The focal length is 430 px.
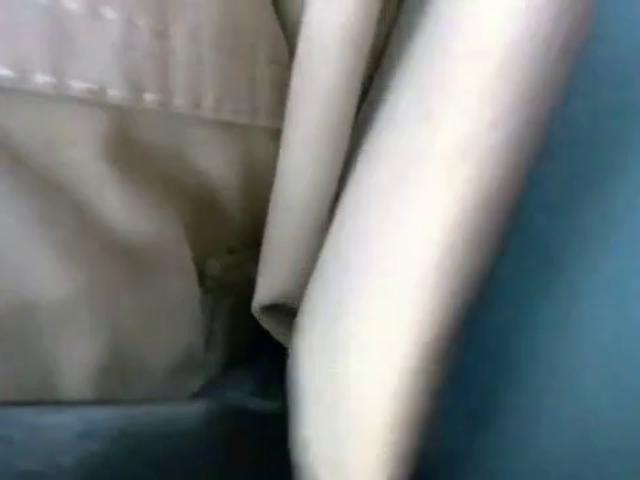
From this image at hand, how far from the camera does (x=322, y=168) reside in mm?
76

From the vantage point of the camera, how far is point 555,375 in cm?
6.2

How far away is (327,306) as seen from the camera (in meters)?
0.071

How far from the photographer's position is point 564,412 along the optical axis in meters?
0.054

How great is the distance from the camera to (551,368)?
0.206ft

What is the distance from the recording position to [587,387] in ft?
0.195

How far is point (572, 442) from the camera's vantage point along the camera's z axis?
53 mm
